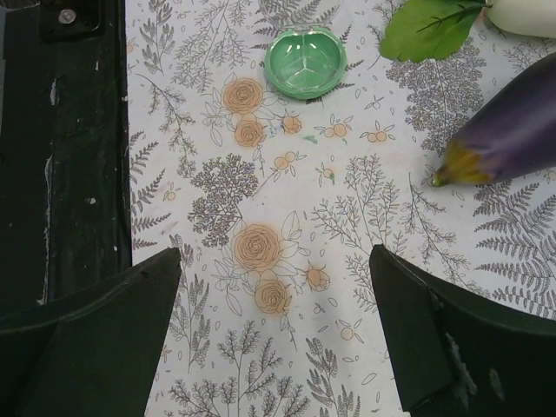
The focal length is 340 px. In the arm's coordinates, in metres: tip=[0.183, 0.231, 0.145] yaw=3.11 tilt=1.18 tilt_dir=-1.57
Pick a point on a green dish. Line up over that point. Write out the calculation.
Green dish: pixel (306, 62)
Spot straight below the gripper: (288, 285)
Gap right in the image ≈ 0.018 m
Gap up in the image ≈ 0.205 m
Image right, in the arm's axes = (cos(yaw), sin(yaw)) = (cos(3.11), sin(3.11)) = (-1.000, 0.032)
Image up, in the arm's axes = (-sin(yaw), cos(yaw)) = (-0.032, -1.000)
Move = gap right · image right + gap up · image up = 0.018 · (-1.000, 0.032) + 0.205 · (-0.032, -1.000) = (-0.025, -0.204) m
Target = tip + move = (0.183, 0.231) + (-0.025, -0.204) = (0.158, 0.027) m
Distance to move = √((-0.025)² + (-0.204)²) = 0.206 m
Lined up before moving (within 0.02 m)? 0.206 ≥ 0.02, so no
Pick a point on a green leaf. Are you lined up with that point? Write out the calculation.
Green leaf: pixel (426, 29)
Spot straight below the gripper: (288, 285)
Gap right in the image ≈ 0.130 m
Gap up in the image ≈ 0.230 m
Image right, in the arm's axes = (cos(yaw), sin(yaw)) = (cos(3.11), sin(3.11)) = (-1.000, 0.032)
Image up, in the arm's axes = (-sin(yaw), cos(yaw)) = (-0.032, -1.000)
Move = gap right · image right + gap up · image up = 0.130 · (-1.000, 0.032) + 0.230 · (-0.032, -1.000) = (-0.137, -0.226) m
Target = tip + move = (0.183, 0.231) + (-0.137, -0.226) = (0.046, 0.005) m
Distance to move = √((-0.137)² + (-0.226)²) = 0.264 m
Lined up (within 0.02 m)? 0.264 ≥ 0.02, so no
